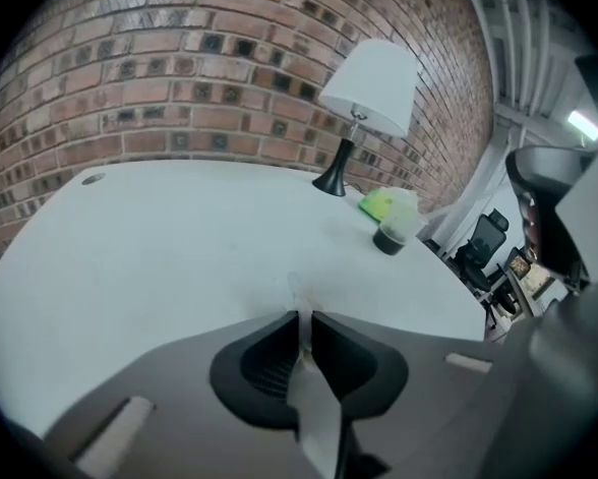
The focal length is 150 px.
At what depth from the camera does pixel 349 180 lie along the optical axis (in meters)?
0.597

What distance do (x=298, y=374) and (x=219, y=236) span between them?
0.156 m

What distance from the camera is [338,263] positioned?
0.182 meters

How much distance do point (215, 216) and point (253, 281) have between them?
0.109 metres

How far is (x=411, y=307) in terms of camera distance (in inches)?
6.11

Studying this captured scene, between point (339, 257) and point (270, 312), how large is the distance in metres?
0.111

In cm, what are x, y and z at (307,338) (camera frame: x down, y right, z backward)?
(7.2, 0.6, -10.1)

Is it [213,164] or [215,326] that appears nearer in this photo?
[215,326]

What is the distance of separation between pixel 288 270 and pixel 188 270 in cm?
9.5

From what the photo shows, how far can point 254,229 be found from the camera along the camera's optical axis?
18.8cm

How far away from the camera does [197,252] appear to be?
13.7 centimetres

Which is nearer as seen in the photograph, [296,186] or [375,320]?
[375,320]

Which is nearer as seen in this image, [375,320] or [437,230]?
[375,320]

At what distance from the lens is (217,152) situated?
0.337 metres

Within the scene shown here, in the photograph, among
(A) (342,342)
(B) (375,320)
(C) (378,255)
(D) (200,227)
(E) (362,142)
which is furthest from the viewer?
(E) (362,142)

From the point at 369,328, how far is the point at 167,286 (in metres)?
0.152

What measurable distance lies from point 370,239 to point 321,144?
36.8 centimetres

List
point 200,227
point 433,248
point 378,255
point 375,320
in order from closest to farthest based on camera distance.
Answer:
1. point 375,320
2. point 200,227
3. point 378,255
4. point 433,248

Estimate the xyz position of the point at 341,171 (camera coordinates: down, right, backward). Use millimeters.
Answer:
(-171, 105, -356)

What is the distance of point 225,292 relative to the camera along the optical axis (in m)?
0.118

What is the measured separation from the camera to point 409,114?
215 mm

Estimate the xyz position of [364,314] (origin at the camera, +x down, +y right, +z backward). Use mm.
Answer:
(75, 64, -136)

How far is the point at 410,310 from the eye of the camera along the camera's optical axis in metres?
0.151
